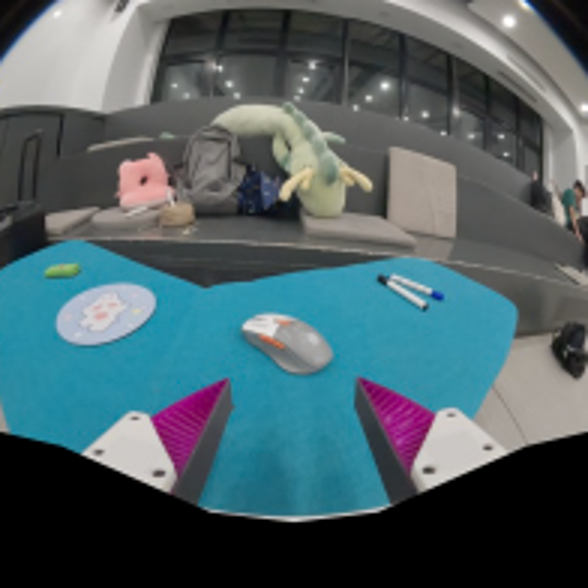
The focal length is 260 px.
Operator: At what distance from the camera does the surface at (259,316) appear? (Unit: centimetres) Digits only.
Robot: 36.0
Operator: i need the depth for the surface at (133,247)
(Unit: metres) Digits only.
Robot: 0.761
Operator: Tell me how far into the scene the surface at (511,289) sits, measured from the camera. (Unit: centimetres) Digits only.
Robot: 92.0
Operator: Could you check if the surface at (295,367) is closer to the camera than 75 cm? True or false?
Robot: true
